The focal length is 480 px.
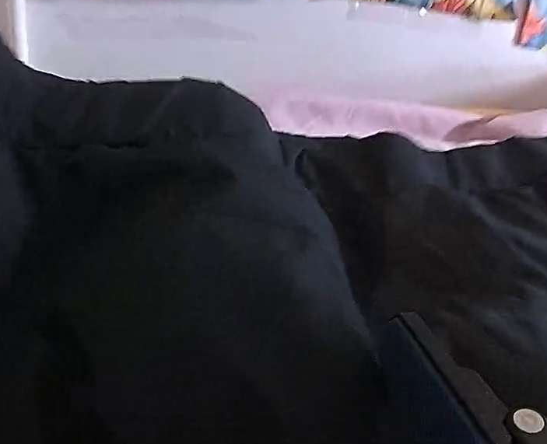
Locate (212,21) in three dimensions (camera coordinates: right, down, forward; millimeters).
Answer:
(-48, -169, 379)

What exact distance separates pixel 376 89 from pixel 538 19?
266 millimetres

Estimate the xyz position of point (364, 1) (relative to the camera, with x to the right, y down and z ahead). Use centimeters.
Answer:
(9.6, -20.7, 42.5)

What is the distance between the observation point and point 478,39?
0.51 m

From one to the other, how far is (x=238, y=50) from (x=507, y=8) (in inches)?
13.66

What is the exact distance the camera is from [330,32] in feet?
1.43

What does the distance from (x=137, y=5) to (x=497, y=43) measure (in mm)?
437

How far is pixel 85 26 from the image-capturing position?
0.34 metres

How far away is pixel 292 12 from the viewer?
0.40 meters

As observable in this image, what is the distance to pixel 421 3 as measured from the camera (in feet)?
1.47

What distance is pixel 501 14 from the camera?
0.49 m

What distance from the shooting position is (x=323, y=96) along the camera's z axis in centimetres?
48.8

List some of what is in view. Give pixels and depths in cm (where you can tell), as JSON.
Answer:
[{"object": "white wall", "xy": [250, 43], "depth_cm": 41.1}, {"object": "dark padded garment", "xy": [173, 277]}]

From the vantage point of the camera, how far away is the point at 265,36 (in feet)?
1.35

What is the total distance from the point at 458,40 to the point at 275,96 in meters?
0.24
